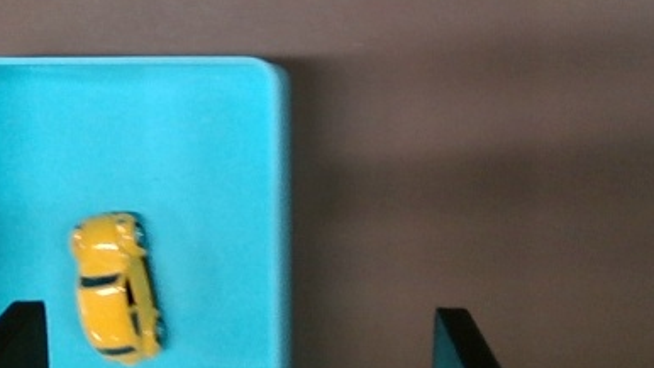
narrower than 11 centimeters, the car at pixel x=112, y=287?

Yes

I'd like to know the distance between the car at pixel x=112, y=287 and the bin at pixel x=275, y=194.

My estimate is 15.8 centimeters.

Camera distance of the car at pixel x=112, y=287?

Maybe 43.2 centimeters.

